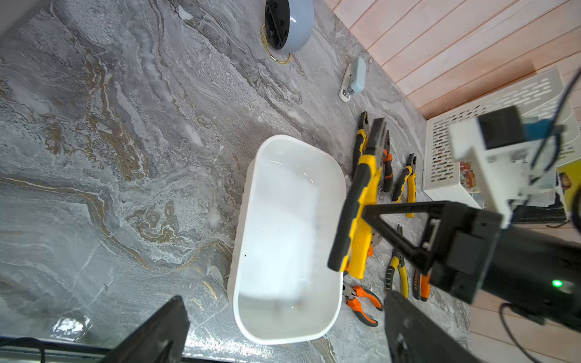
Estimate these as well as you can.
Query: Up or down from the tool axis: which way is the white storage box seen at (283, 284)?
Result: It's down in the gripper's frame.
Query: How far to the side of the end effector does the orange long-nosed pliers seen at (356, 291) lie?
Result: 12.8 cm right, roughly.
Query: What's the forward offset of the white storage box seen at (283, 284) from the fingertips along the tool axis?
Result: 15.3 cm more.
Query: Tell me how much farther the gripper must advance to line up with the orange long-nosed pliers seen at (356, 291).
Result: 18.5 cm ahead.
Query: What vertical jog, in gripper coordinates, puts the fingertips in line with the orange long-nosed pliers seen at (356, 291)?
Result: Go 23.9 cm down.
